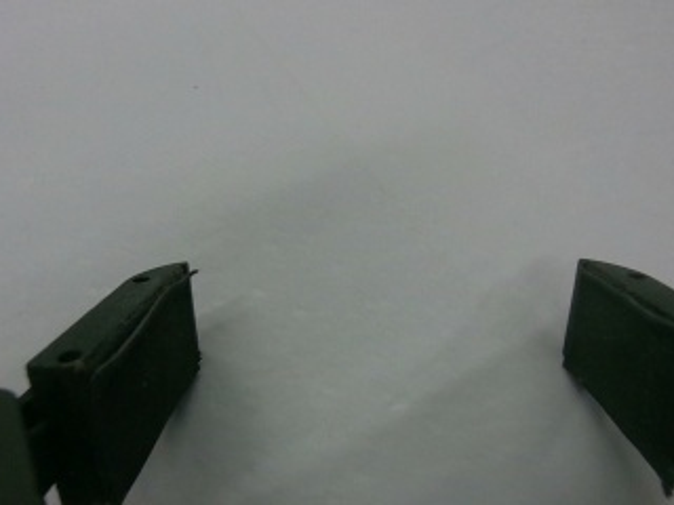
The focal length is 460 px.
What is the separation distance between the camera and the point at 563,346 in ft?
0.33

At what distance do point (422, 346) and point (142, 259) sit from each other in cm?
7.0

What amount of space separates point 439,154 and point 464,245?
0.03 metres

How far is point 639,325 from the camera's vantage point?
6.7 cm

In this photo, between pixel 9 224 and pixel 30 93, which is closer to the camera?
pixel 9 224

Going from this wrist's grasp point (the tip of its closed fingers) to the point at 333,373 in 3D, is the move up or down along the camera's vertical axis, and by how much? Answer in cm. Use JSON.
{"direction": "down", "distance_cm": 1.9}

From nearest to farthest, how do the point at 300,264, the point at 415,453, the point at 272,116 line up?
the point at 415,453 → the point at 300,264 → the point at 272,116

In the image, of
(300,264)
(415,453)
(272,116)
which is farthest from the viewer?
(272,116)

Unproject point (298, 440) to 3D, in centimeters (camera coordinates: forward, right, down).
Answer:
(9.2, -0.8, 3.8)

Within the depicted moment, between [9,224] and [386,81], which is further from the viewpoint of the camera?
[386,81]

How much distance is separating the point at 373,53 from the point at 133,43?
8.0 cm

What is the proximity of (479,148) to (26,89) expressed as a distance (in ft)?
0.46

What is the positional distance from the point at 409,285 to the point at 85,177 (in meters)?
0.09

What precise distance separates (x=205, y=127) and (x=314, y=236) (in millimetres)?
50

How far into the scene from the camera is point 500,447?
0.299 ft

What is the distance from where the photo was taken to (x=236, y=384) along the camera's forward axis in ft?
0.32

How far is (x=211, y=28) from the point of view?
0.16m

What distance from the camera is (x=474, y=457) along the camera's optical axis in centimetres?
9.0

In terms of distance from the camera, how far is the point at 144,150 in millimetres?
130

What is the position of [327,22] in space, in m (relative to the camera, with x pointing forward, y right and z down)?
(0.159, -0.003, -0.080)

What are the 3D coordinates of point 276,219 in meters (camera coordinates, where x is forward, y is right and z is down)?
(0.118, -0.015, -0.008)

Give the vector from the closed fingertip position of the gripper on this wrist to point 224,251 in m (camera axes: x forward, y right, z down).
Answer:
(0.000, -0.040, -0.008)

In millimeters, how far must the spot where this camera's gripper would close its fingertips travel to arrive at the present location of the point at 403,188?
27

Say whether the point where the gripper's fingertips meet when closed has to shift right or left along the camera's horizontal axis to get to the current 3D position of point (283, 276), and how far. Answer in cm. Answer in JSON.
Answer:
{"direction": "left", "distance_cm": 2.5}

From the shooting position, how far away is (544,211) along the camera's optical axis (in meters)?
0.12

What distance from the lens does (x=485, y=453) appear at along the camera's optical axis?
3.57 inches

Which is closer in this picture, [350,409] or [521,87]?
[350,409]
